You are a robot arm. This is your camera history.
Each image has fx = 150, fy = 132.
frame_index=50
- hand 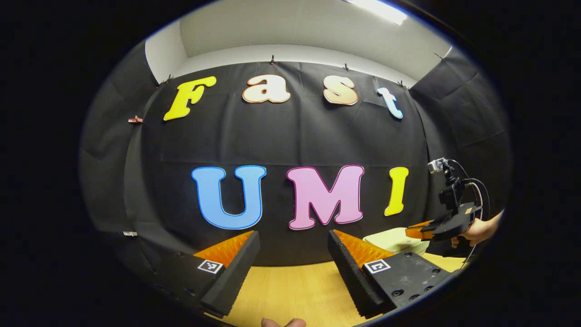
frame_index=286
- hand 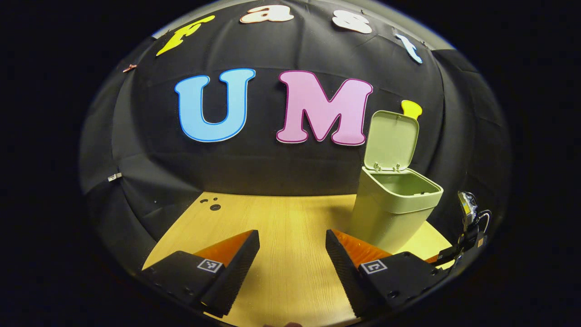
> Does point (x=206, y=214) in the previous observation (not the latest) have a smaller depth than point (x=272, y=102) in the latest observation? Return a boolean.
False
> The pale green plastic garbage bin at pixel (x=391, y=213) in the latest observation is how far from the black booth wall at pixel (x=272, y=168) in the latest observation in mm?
467 mm
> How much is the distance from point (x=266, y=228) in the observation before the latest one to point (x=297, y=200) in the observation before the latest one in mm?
206 mm
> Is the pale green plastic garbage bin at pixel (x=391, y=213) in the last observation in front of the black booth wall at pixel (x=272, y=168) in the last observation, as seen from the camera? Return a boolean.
True
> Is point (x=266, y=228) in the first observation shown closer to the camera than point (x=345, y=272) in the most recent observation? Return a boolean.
False
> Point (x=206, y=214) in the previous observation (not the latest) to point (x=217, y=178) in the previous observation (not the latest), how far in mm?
203 mm
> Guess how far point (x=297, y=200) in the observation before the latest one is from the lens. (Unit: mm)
597 mm
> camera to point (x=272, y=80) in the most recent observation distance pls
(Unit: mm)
407 mm
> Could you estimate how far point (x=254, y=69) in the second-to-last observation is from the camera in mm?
619 mm
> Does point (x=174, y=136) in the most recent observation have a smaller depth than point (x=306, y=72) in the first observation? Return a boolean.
True
